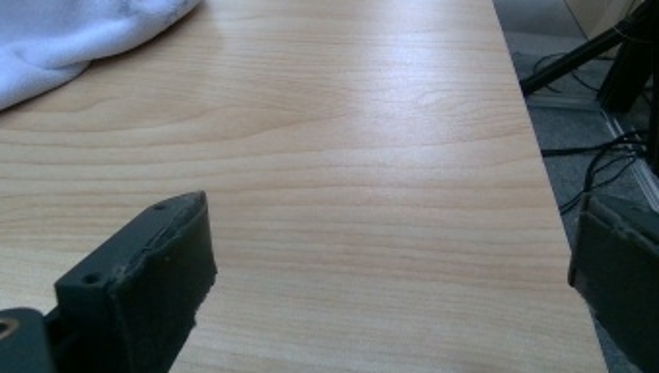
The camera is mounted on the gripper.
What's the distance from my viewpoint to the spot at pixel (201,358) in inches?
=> approximately 4.6 inches
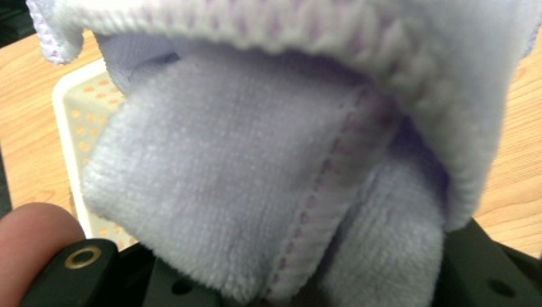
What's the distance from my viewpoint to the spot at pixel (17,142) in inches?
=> approximately 12.8 inches
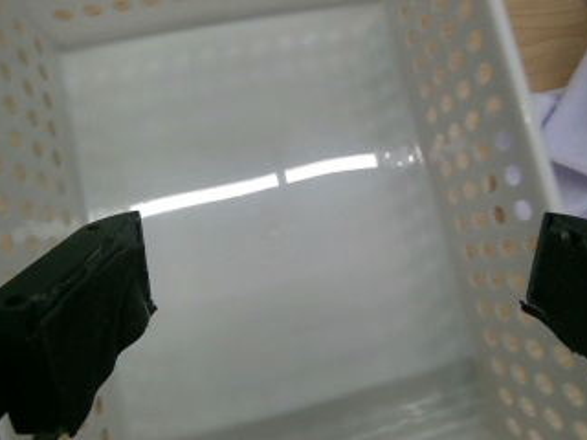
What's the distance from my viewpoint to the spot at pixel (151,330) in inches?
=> approximately 8.2 inches
